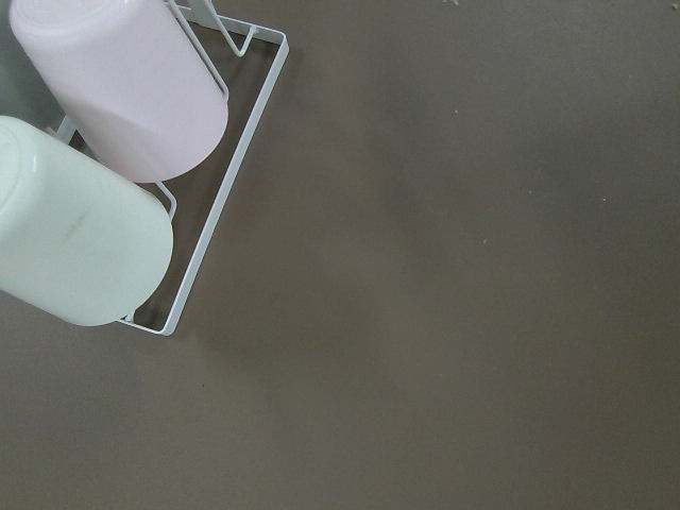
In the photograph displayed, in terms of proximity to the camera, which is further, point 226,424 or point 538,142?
point 538,142

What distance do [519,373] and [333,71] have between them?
0.807 feet

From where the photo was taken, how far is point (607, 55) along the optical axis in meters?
0.354

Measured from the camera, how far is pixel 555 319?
1.025ft

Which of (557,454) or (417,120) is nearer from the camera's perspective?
(557,454)

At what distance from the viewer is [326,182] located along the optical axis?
0.344 metres

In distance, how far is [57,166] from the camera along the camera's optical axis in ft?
0.626

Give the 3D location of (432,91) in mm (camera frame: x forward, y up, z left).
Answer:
(356, 119, -66)

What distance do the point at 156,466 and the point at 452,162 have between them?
0.276 m

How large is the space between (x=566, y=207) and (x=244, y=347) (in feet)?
0.760

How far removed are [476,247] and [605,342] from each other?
0.098 metres

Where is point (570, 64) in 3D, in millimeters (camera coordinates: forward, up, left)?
(354, 139, -165)

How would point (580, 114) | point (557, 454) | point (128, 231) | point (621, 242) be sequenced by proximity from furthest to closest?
point (580, 114) → point (621, 242) → point (557, 454) → point (128, 231)

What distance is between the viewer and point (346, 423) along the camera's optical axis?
305 millimetres

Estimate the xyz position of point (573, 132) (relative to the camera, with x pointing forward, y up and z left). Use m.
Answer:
(0.342, 0.087, -0.161)

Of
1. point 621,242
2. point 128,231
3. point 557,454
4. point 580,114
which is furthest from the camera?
point 580,114

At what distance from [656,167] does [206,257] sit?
12.20 inches

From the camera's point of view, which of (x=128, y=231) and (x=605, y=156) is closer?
(x=128, y=231)

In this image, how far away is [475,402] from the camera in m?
0.304

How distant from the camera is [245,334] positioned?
12.69 inches

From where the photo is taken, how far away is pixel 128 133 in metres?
0.227

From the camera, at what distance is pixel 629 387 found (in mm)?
300
